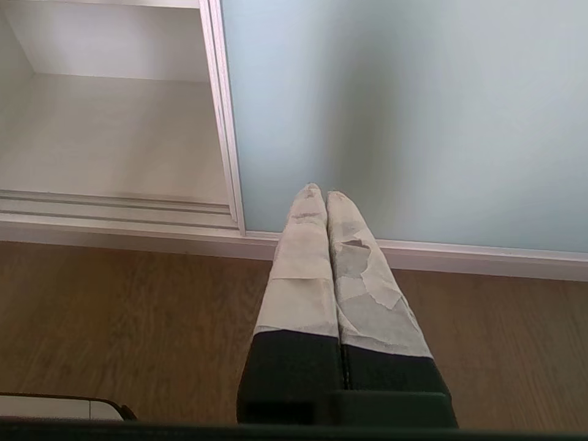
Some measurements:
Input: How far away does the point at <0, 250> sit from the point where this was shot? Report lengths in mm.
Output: 903
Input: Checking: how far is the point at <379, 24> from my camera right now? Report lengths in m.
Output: 0.496
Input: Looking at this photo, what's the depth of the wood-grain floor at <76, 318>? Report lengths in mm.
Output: 810
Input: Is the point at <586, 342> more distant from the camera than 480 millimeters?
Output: Yes.
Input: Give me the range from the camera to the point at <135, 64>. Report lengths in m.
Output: 1.201
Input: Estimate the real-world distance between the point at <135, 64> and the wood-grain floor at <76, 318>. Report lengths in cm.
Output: 79.0
